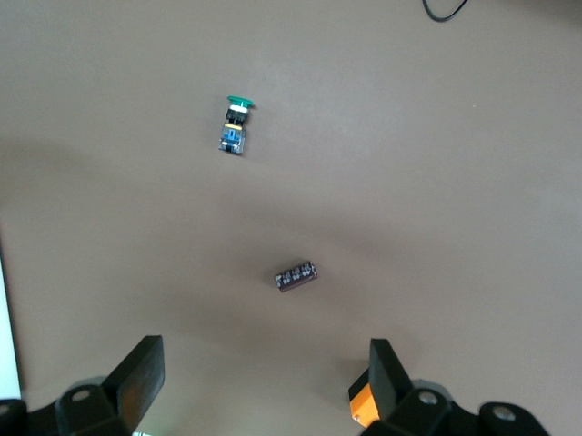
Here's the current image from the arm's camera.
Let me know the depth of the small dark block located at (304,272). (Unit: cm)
That's 55.0 cm.
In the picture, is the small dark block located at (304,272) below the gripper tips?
No.
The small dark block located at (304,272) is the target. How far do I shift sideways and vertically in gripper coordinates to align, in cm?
The gripper should go 3.1 cm right and 6.8 cm down.
